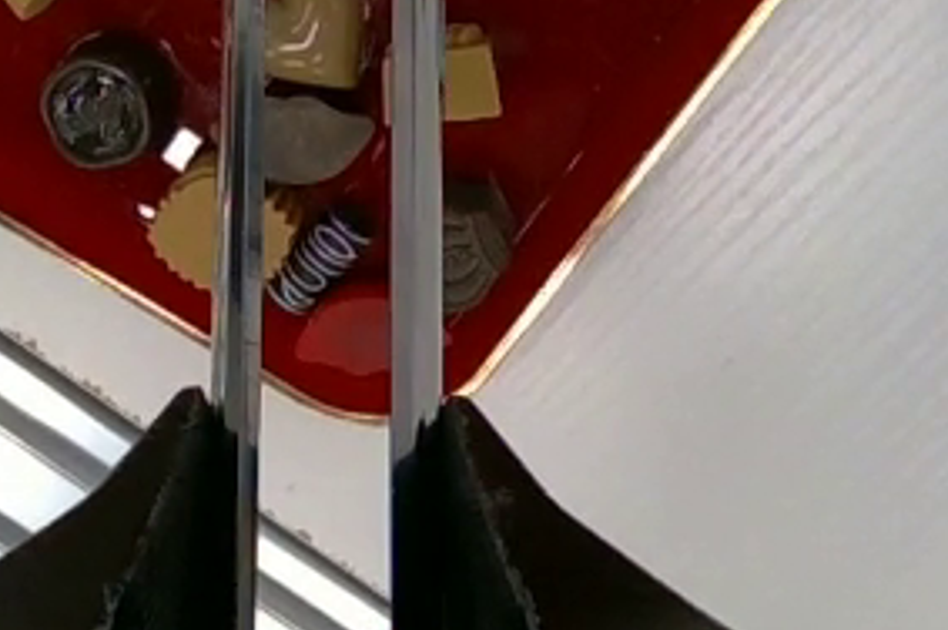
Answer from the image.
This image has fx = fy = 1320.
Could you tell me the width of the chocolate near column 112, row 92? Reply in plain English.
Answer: roughly 2.8 centimeters
